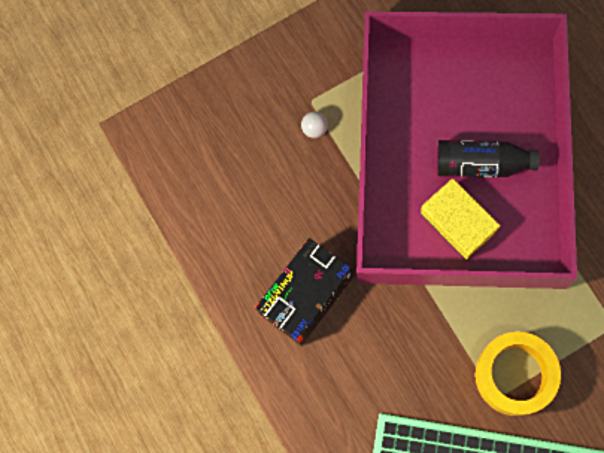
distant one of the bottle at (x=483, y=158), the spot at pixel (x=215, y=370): the spot at pixel (x=215, y=370)
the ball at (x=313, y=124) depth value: 4.4 feet
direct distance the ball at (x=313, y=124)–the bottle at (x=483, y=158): 0.8 feet
